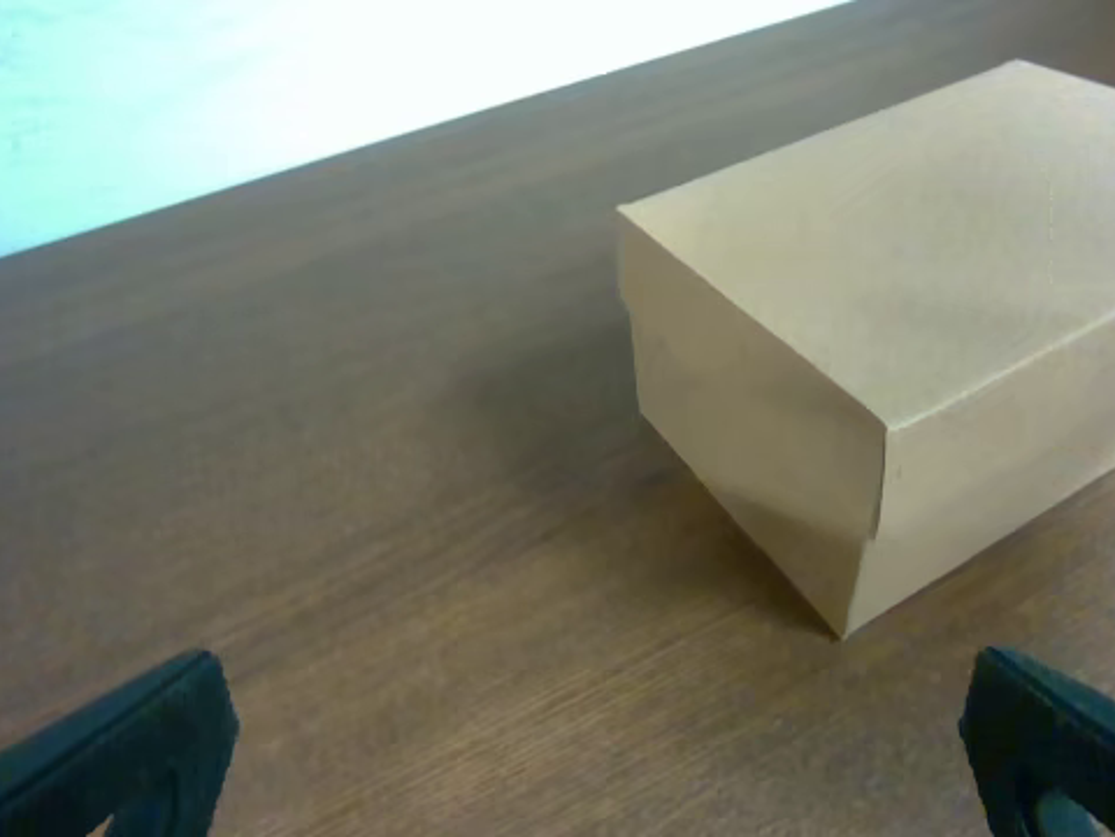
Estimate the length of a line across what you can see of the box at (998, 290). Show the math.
Physical size ≈ 15.8 cm
Opposite edges: (885, 109), (1110, 468)
Size in pixels = √((1110 - 885)² + (468 - 109)²) = 424 px
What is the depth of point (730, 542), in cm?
28.3
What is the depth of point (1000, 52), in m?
0.580
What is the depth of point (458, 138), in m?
0.574
